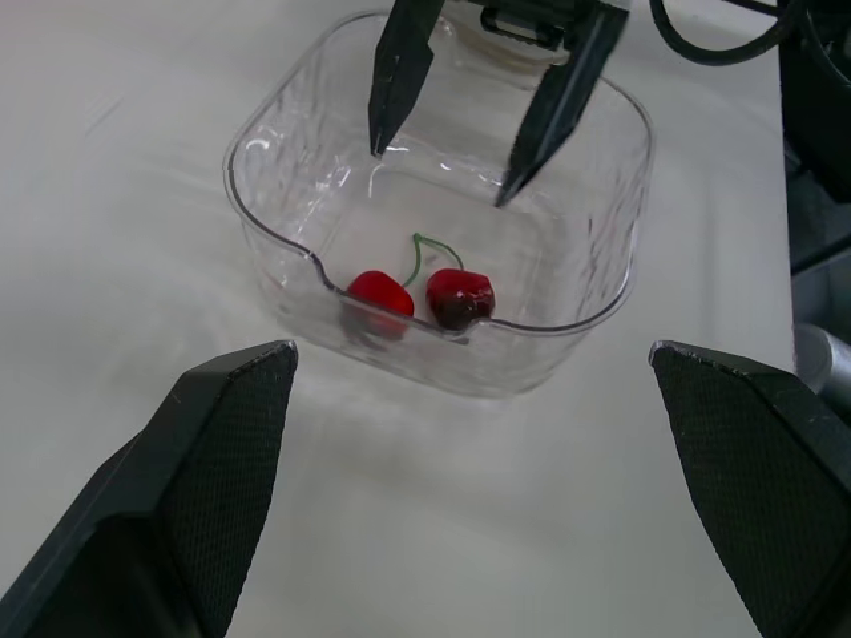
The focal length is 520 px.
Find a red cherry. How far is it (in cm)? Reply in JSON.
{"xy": [459, 295], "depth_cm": 22.9}
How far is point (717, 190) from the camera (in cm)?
32.9
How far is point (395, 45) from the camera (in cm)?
19.3
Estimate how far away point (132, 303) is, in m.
0.226
